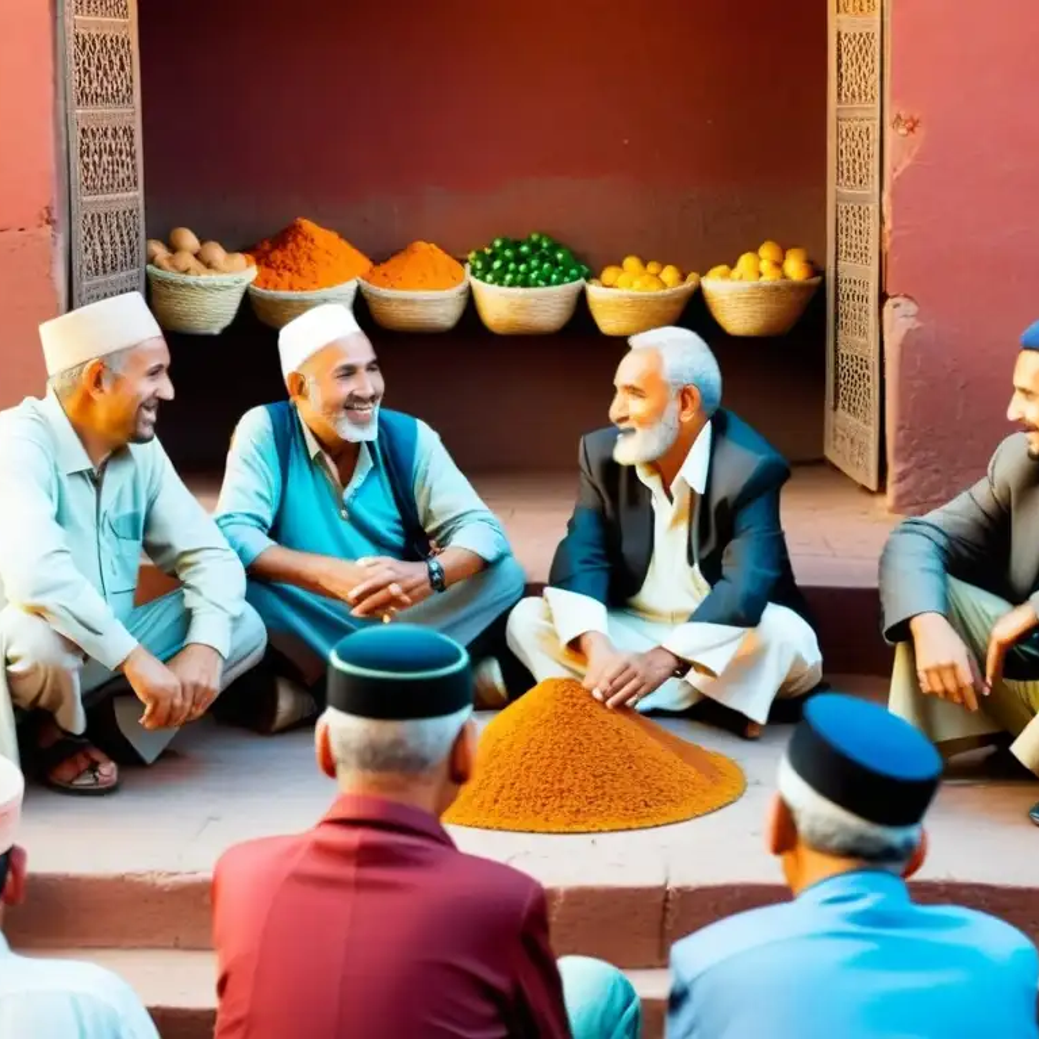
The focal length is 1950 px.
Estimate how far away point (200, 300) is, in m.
6.50
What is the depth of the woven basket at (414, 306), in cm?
683.2
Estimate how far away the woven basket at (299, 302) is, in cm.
666.4
